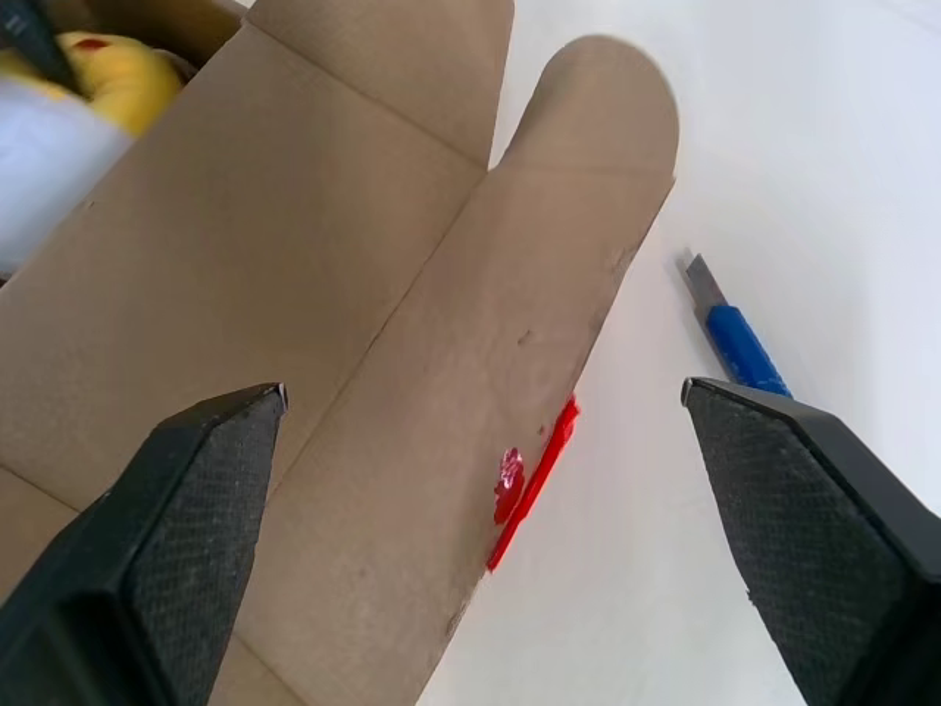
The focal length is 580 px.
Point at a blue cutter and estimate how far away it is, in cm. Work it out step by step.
Location: (741, 343)
Endpoints: (710, 344), (746, 322)
Apparent size = sqrt((746 - 710)^2 + (344 - 322)^2) = 42 px
Actual size: about 1.6 cm
Depth = focal length * actual size / apparent size = 580 * 1.6 / 42 = 22.1 cm
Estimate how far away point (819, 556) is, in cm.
6.6
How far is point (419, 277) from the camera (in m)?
0.206
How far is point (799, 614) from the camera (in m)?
0.070
